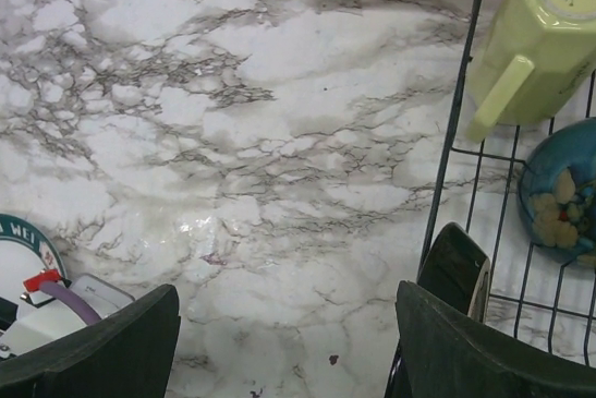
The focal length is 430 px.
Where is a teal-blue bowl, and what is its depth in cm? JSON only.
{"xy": [582, 191], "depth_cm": 28.7}
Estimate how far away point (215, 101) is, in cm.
43.8
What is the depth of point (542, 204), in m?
0.312
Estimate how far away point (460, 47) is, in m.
0.402
